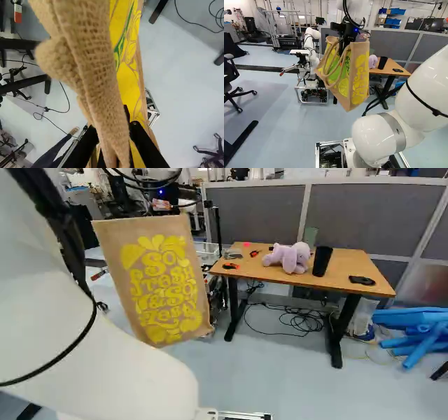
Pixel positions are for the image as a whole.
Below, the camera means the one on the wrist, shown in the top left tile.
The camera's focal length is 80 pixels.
1. Report the depth value at the surface at (206,43). (Unit: cm) Tell me briefly.
Maybe 85.6 cm.
2. Is the surface at (183,116) at a shallower depth than the surface at (147,49)? Yes or no?
no
3. From where the camera sits, does the surface at (150,88) lie nearer than the surface at (41,108)? Yes or no?
yes
4. Is the surface at (181,157) in excess of 70 cm from the lens? Yes or no?
yes
